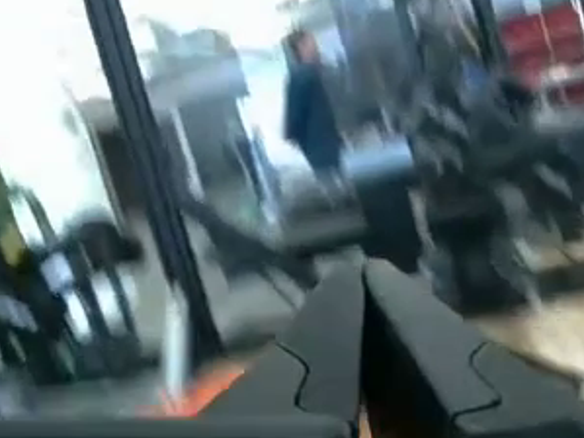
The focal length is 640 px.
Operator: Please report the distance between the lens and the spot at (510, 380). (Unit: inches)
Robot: Approximately 2.6 inches.
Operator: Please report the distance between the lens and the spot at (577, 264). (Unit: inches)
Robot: Approximately 29.8 inches.
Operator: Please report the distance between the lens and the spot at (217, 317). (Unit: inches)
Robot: Approximately 37.2 inches.
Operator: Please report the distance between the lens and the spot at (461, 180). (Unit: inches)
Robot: Approximately 27.6 inches.
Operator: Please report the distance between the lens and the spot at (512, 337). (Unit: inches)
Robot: Approximately 24.8 inches.
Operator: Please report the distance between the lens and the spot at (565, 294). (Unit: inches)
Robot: Approximately 27.2 inches.
